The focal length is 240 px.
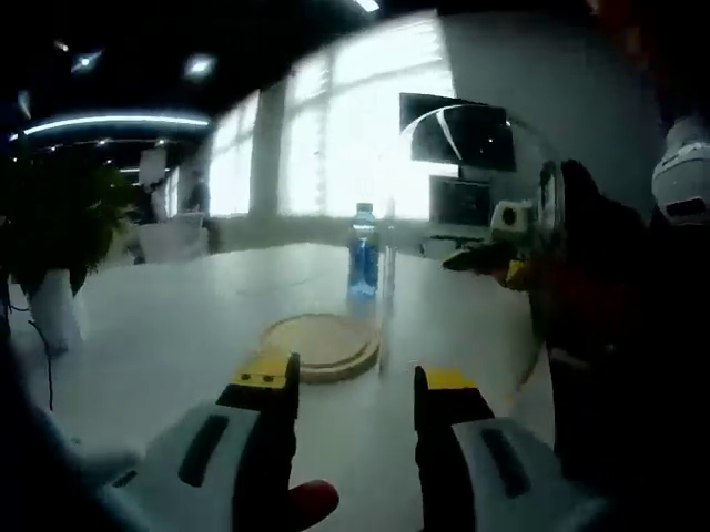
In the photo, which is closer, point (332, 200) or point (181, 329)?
point (181, 329)

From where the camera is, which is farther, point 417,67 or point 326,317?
point 417,67

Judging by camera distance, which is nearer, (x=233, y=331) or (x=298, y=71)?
(x=233, y=331)

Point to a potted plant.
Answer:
(57, 222)

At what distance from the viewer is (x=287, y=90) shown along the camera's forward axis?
2058 mm

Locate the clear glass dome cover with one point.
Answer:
(466,234)

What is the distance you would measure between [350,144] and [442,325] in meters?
1.709

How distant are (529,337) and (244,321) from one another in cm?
51.1

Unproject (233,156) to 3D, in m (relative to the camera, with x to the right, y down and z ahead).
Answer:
(-1.858, -1.476, 2.834)

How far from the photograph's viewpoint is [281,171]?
226.1cm

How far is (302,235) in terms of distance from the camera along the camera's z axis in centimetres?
220.4

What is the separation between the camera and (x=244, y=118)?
2.593m

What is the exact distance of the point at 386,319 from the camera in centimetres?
42.5

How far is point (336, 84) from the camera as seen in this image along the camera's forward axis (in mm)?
1705

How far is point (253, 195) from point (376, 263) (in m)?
2.612

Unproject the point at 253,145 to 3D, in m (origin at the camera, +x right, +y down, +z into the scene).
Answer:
(-1.364, -1.427, 2.516)

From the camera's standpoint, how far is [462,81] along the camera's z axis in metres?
1.126

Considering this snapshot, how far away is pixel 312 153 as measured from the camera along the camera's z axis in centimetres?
198.0

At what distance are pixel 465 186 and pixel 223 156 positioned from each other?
3.553m

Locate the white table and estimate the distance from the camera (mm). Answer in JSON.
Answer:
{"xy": [166, 321], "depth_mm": 320}

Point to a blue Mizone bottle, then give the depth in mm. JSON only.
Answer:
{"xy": [362, 248], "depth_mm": 525}
